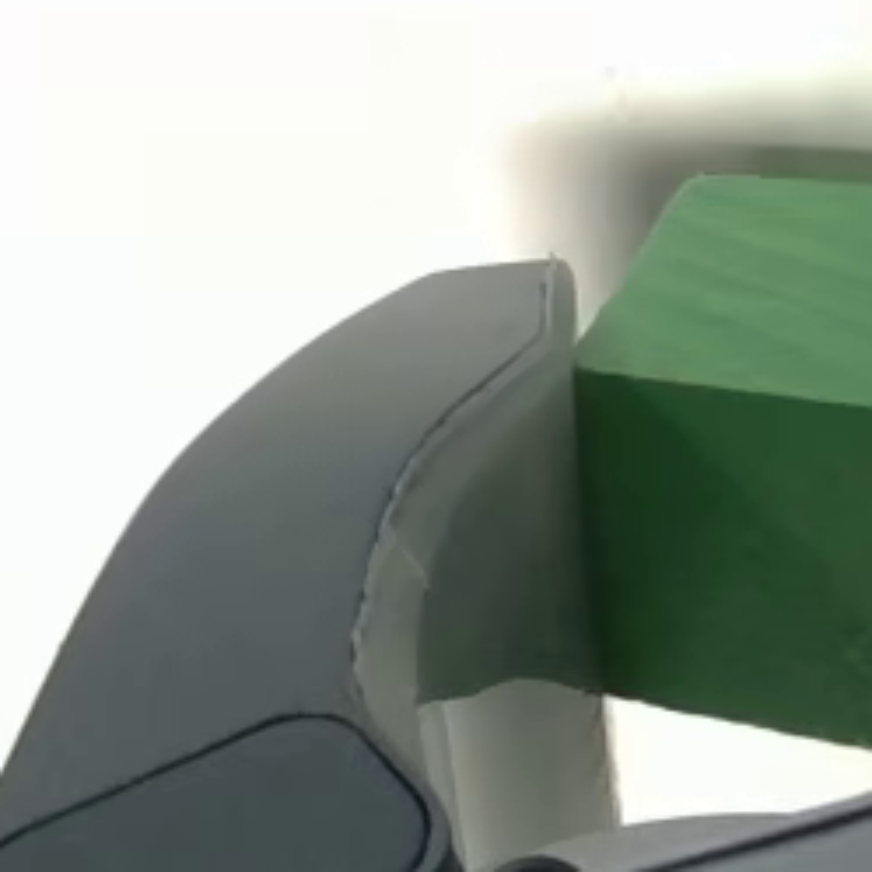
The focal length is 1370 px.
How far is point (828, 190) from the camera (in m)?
0.14
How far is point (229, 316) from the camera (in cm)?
19.5
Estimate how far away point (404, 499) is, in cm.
8.9
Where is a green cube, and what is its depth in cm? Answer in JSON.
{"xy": [814, 365], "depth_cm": 11.0}
